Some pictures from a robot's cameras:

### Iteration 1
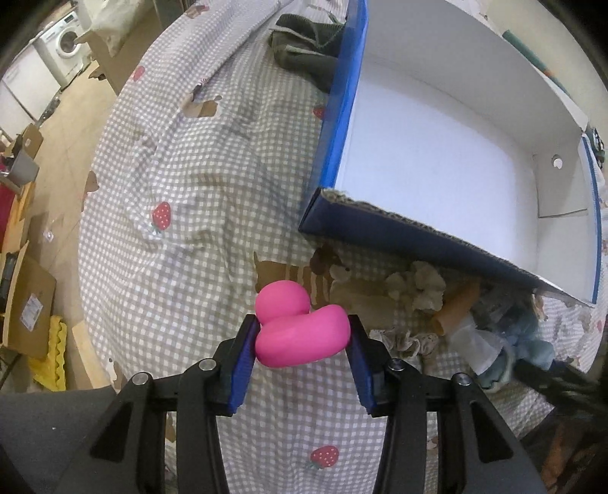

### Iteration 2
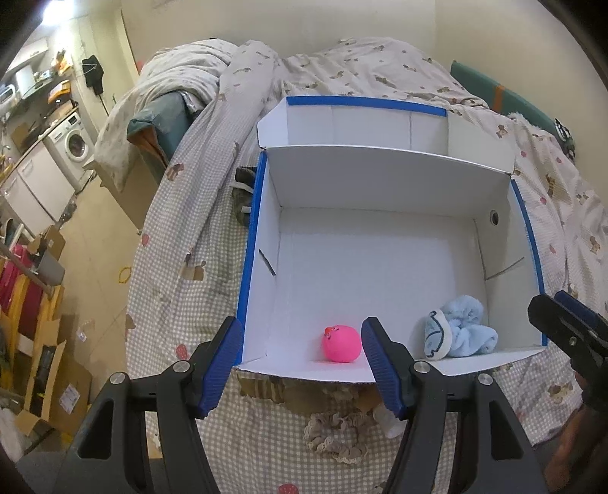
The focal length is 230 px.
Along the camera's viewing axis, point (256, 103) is 0.585 m out.
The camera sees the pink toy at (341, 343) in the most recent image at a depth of 0.241 m.
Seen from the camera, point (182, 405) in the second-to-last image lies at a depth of 0.053 m.
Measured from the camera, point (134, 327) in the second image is 0.297 m away.
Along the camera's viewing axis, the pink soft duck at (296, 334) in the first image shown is 0.088 m out.
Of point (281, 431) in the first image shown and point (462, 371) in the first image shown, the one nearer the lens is point (281, 431) in the first image shown.
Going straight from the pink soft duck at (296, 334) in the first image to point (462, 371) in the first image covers 0.174 m.
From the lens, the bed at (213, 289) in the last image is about 0.324 m away.
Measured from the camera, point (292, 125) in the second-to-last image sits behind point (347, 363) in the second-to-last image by 0.050 m.
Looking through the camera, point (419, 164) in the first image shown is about 0.190 m away.
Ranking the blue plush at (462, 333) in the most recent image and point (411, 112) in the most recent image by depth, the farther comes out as point (411, 112) in the most recent image.
